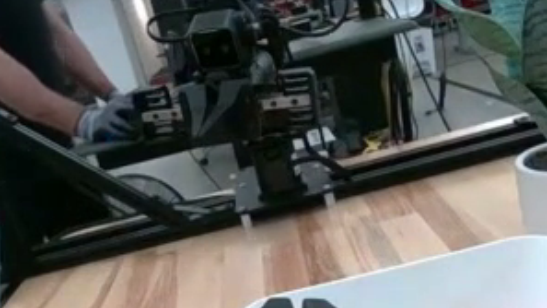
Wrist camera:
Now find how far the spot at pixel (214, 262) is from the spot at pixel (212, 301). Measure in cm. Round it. That's roughly 10 centimetres.
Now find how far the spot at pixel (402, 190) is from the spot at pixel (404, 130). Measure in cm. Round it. That's roughly 92 centimetres.
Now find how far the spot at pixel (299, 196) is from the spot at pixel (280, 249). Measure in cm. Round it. That's roughly 12 centimetres.
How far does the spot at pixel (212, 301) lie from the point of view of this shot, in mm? I'd estimate 565 millimetres.
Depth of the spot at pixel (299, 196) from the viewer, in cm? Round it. 75 centimetres or so.
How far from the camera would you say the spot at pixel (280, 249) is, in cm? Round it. 65 centimetres from the camera.
